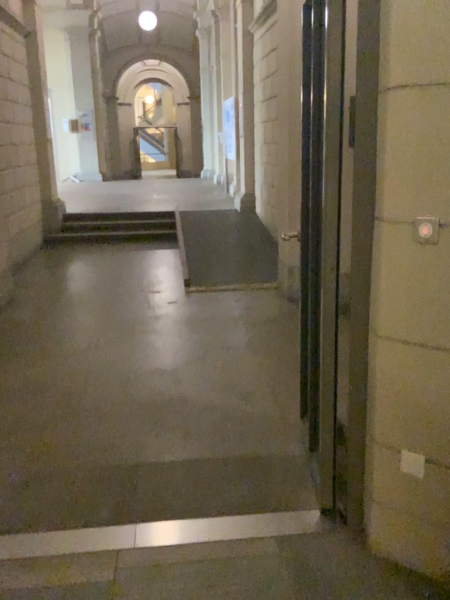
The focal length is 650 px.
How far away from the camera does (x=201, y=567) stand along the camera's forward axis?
2.32 metres

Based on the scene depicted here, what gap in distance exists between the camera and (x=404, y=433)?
7.21ft

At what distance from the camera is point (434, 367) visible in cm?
208

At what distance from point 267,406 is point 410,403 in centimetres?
167

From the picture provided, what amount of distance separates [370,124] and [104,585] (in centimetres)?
180

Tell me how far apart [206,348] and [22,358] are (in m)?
1.32

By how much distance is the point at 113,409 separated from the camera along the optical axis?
12.3 feet

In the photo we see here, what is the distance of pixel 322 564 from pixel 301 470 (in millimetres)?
695

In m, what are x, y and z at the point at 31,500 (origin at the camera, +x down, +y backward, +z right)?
(0.86, -2.80, -0.83)

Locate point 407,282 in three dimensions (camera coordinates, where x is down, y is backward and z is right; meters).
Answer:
(-0.06, -2.08, 0.59)

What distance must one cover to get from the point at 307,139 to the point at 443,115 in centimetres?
109

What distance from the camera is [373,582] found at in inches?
87.0

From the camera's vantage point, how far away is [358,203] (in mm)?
2186

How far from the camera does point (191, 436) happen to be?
3.39m

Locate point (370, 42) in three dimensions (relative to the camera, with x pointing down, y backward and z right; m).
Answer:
(-0.82, -2.05, 0.46)

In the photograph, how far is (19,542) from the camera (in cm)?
249

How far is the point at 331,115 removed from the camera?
2.26m

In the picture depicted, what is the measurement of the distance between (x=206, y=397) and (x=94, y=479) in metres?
1.10
